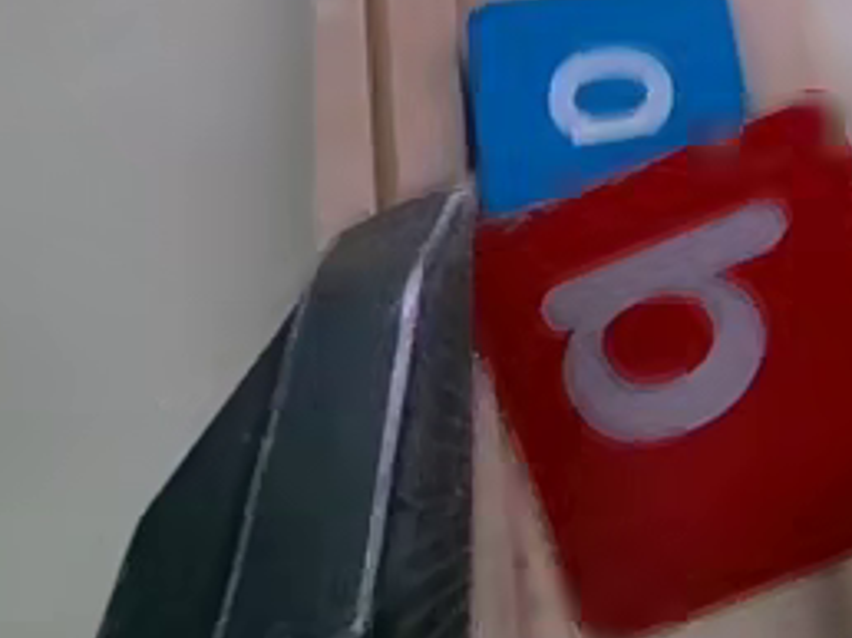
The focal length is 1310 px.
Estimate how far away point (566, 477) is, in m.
0.09
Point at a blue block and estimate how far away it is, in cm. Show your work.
Location: (599, 80)
Edges: (472, 112), (739, 65)
Apparent size = √((739 − 472)² + (112 − 65)²) = 271 px
True size ≈ 3.1 cm
Depth = focal length × true size ÷ apparent size = 1310 × 3.1 ÷ 271 = 15.0 cm
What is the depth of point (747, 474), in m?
0.09
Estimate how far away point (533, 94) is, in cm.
14.8
